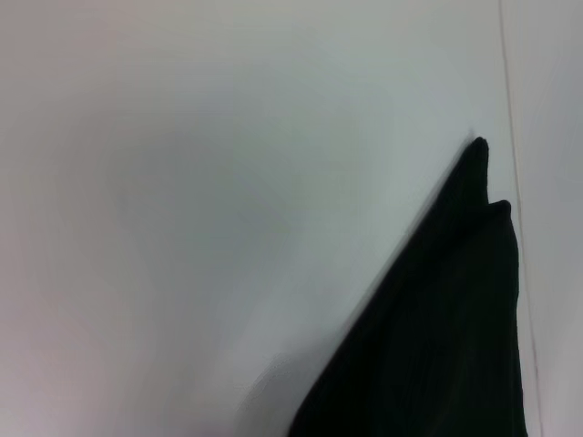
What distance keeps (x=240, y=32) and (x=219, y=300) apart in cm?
7.4

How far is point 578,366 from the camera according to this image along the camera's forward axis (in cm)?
62.7

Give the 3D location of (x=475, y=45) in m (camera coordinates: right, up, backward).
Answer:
(0.097, 0.091, -0.287)

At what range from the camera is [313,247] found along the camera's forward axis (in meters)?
0.19

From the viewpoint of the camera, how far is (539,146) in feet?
1.30

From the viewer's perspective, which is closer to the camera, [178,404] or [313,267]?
[178,404]

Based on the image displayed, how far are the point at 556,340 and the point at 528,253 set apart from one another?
0.16m

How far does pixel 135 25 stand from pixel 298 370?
0.398 feet

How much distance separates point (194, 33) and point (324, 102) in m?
0.06

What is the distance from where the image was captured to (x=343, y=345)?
21.3 cm

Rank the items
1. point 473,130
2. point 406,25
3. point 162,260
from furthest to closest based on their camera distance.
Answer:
point 473,130 → point 406,25 → point 162,260

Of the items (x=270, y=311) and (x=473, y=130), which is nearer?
(x=270, y=311)

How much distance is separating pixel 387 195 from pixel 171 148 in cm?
11.6

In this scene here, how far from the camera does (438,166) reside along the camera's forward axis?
0.875ft

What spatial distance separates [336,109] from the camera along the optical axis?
0.635 feet

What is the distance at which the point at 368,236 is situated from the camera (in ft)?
0.72

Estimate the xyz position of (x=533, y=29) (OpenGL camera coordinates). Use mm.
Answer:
(158, 122, -356)

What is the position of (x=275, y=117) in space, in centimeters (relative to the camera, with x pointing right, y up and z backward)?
(-0.3, 3.1, -16.8)

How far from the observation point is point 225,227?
0.509ft

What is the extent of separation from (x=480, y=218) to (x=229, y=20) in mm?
189

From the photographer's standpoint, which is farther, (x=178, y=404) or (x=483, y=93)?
(x=483, y=93)

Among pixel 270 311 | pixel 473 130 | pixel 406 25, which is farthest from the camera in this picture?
pixel 473 130

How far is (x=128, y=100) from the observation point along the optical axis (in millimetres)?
127
